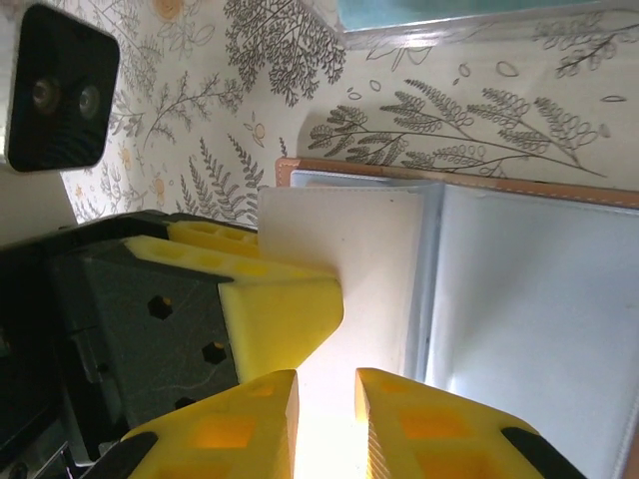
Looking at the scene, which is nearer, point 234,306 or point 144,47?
point 234,306

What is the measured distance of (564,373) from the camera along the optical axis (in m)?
0.113

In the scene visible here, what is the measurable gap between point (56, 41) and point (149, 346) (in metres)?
0.085

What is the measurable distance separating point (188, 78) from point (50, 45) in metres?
0.138

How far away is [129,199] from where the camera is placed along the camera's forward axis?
12.95 inches

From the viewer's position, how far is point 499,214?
0.123 m

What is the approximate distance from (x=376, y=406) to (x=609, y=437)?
8.6 centimetres

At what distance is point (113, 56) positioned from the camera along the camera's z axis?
12.7 cm

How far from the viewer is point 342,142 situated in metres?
0.163

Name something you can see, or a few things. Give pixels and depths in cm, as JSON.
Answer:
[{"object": "pale credit card", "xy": [339, 249], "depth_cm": 13.2}]

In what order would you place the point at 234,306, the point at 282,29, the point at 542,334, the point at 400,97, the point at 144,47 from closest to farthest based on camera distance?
the point at 234,306
the point at 542,334
the point at 400,97
the point at 282,29
the point at 144,47

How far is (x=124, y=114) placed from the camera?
30.2 centimetres

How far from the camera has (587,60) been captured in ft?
0.336

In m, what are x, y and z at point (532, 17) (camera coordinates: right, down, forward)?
(0.059, -0.062, 0.107)

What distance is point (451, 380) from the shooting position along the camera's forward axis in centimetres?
13.9

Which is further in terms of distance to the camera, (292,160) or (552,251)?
(292,160)

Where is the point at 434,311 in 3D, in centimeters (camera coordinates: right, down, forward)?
(4.1, 2.6, 14.1)

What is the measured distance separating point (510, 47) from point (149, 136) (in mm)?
247
